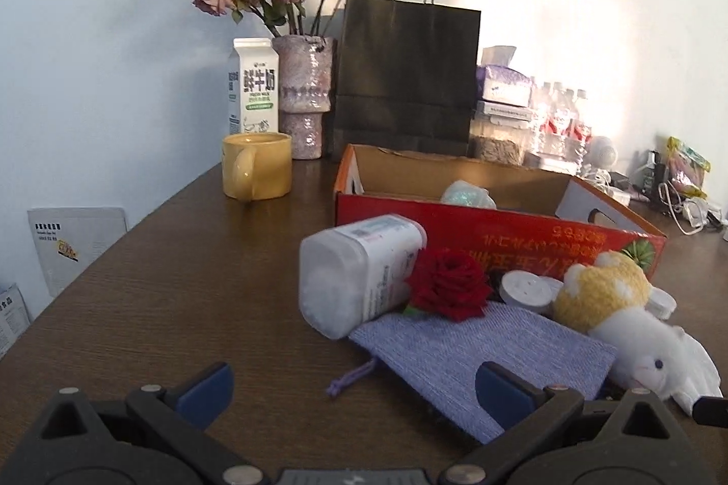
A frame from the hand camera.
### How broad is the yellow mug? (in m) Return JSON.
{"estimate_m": 0.090}

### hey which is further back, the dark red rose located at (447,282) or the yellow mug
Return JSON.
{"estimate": "yellow mug"}

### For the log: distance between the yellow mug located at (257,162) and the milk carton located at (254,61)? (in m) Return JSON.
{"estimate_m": 0.249}

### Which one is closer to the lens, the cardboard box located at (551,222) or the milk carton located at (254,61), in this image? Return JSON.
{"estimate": "cardboard box"}

